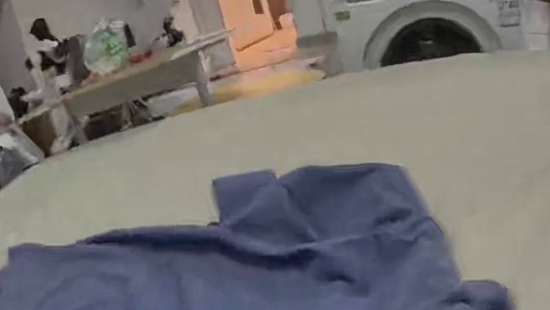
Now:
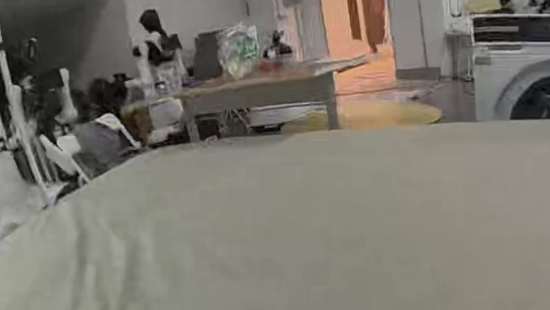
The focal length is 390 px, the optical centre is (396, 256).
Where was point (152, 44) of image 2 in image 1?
[43, 53]
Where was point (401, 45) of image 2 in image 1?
[300, 14]
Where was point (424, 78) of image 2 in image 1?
[324, 43]
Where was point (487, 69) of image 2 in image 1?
[349, 22]
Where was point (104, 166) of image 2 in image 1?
[7, 187]
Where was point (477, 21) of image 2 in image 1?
out of view
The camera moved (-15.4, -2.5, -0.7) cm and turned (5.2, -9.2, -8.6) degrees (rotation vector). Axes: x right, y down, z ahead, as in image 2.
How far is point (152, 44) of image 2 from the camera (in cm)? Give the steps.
Match in image 1: (43, 53)
Lens distortion: too large to triangulate
Depth by eye ≈ 276.1 cm
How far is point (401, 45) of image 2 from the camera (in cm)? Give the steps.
Match in image 1: (300, 14)
Lens distortion: too large to triangulate
Depth by eye ≈ 545.9 cm
